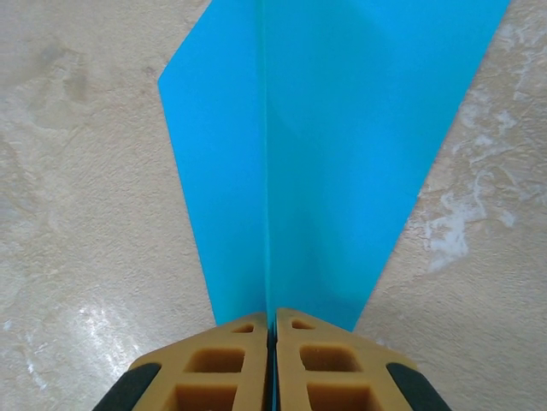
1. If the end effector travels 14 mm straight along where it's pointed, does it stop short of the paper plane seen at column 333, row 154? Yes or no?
yes
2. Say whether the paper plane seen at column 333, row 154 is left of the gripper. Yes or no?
no
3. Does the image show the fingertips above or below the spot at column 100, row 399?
above
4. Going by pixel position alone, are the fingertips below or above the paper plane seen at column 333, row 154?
below
